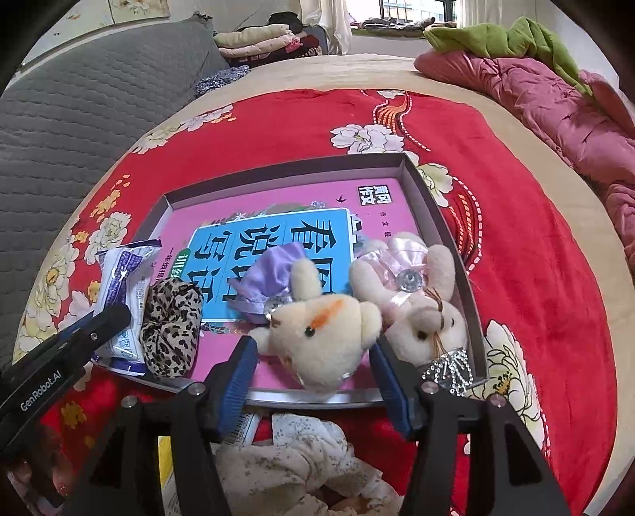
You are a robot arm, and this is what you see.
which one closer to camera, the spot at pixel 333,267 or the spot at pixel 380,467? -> The spot at pixel 380,467.
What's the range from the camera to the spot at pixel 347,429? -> 0.121 m.
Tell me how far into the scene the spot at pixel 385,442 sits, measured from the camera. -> 0.114 m.
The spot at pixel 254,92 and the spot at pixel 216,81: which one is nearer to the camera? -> The spot at pixel 254,92.
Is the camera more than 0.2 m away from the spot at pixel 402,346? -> No.
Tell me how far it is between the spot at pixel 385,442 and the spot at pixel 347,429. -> 0.025 m.
